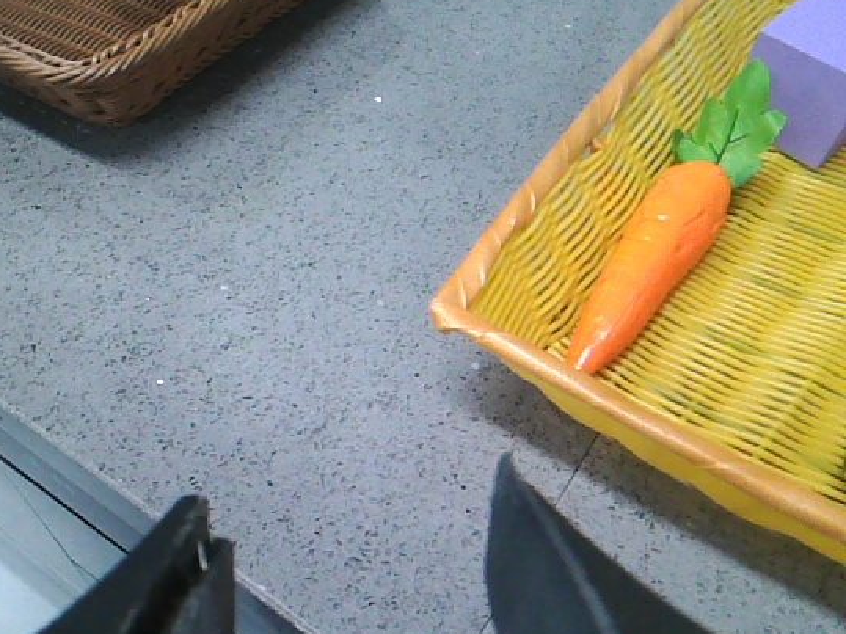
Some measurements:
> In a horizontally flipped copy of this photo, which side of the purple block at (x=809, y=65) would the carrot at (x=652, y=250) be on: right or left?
Right.
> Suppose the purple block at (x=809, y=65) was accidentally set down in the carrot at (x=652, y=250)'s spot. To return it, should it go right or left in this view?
Right.
